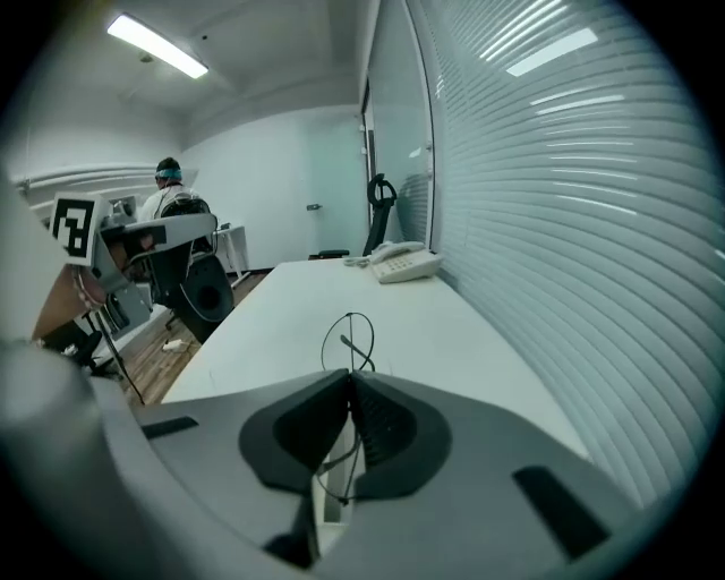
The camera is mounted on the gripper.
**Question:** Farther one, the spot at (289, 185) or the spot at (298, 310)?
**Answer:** The spot at (289, 185).

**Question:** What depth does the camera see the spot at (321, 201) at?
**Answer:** 2.28 m.

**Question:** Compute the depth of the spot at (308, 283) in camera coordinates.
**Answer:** 0.53 m.

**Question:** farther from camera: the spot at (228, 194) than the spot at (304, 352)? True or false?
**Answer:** True.

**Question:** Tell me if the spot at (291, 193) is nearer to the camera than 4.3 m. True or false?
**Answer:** True.

